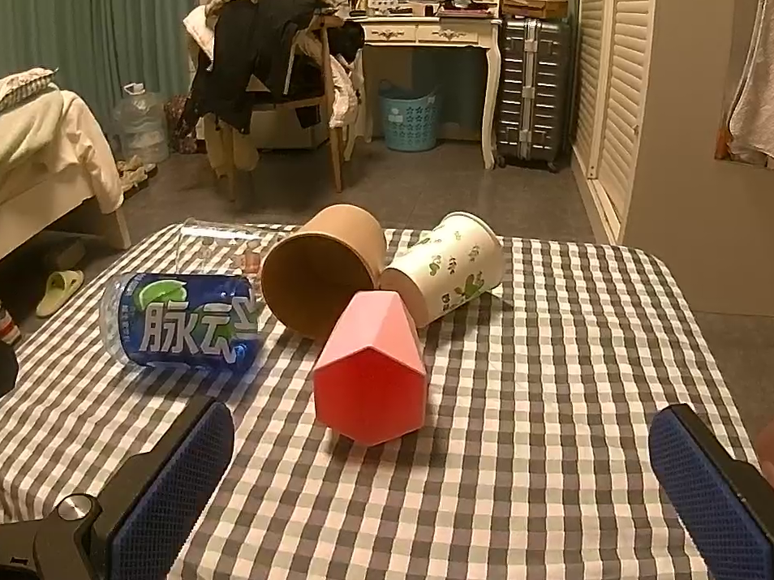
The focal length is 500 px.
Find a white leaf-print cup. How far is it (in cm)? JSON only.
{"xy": [447, 265], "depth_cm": 37.1}
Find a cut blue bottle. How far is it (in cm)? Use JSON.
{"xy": [183, 320], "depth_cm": 29.8}
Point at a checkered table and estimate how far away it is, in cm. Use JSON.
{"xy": [526, 509], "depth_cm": 23.9}
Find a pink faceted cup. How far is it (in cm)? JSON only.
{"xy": [372, 367], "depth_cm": 25.6}
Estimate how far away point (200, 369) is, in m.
0.331
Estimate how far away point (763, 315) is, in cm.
128.3
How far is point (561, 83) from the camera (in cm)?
213.9
